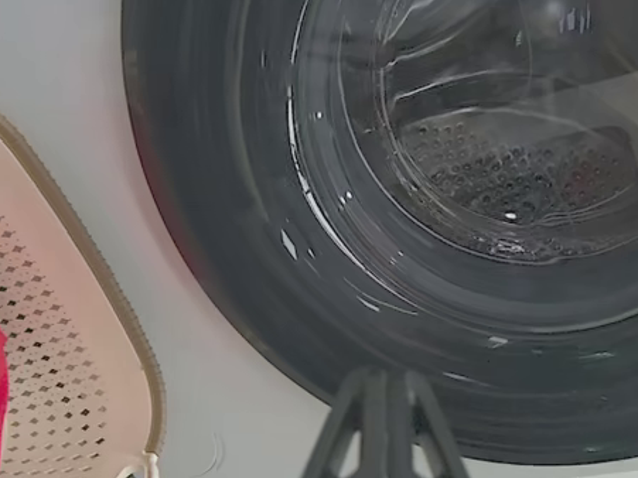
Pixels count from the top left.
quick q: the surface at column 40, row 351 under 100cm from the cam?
Yes
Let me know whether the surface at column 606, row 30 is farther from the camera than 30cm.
Yes
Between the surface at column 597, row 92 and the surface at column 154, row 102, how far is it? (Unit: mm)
270mm
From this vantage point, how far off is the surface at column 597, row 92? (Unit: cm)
43.0cm
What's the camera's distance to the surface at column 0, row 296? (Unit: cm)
52.0cm
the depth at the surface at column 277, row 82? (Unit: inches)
17.1in
